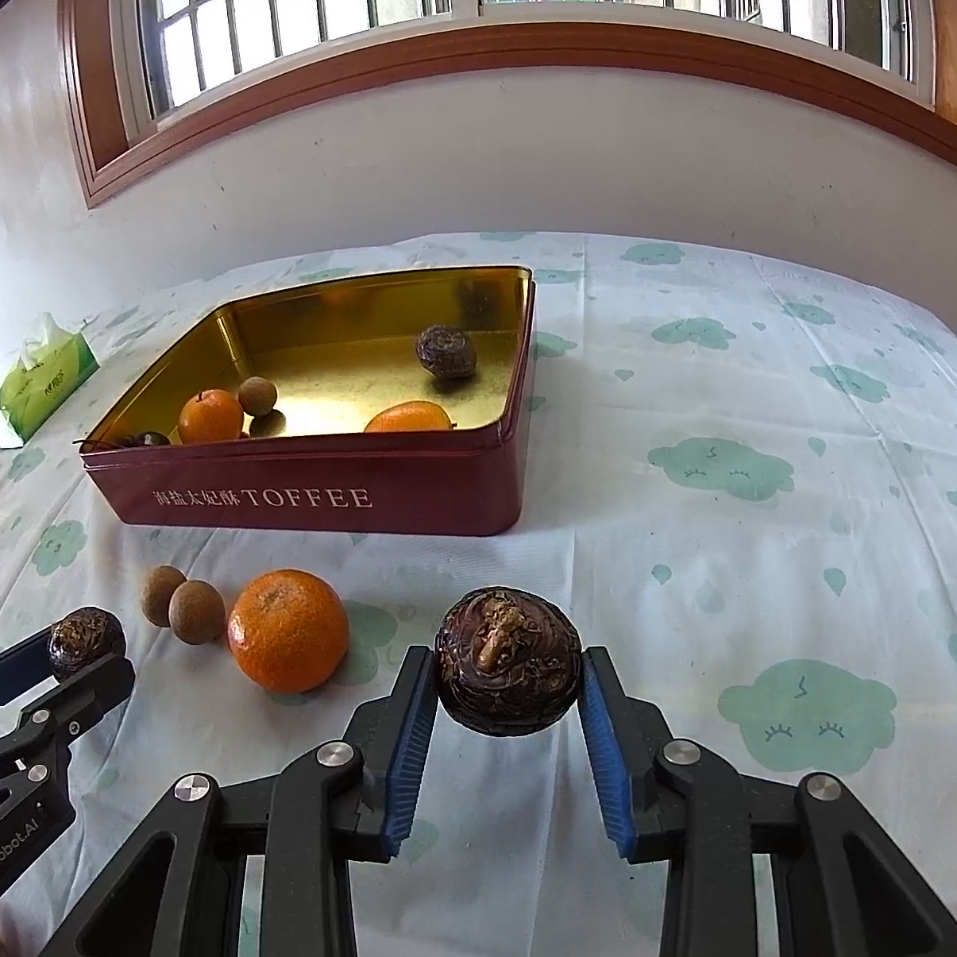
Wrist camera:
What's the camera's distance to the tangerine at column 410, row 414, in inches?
~7.9 inches
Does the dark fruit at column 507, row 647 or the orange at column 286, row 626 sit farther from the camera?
the orange
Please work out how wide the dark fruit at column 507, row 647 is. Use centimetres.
~3.4 centimetres
